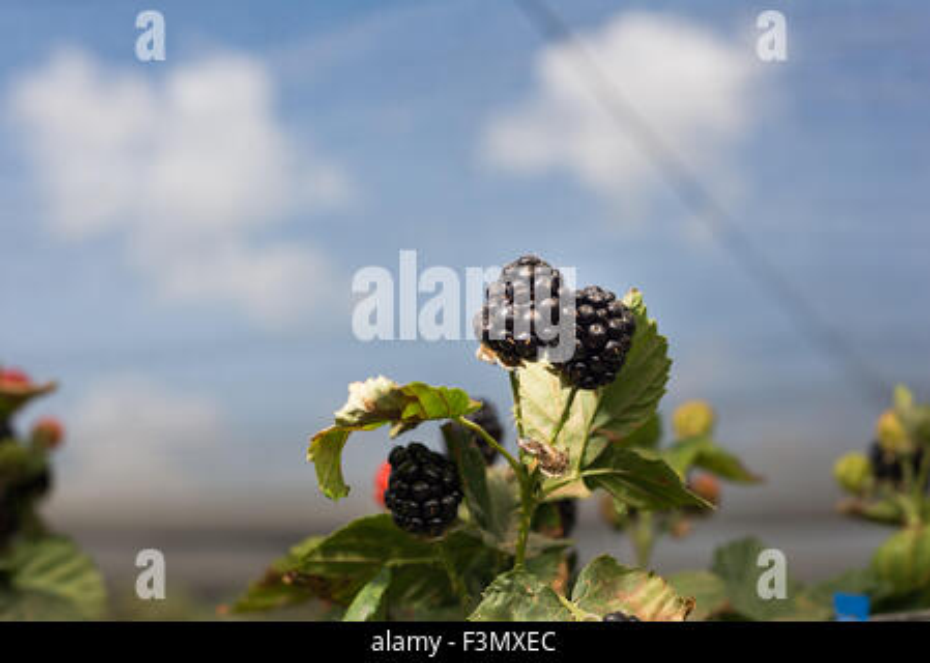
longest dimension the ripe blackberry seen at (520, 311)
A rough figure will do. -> It measures roughly 1 inch.
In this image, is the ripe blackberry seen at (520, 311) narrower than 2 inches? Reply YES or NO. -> YES.
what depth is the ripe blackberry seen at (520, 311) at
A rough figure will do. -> It's roughly 13 inches from the lens.
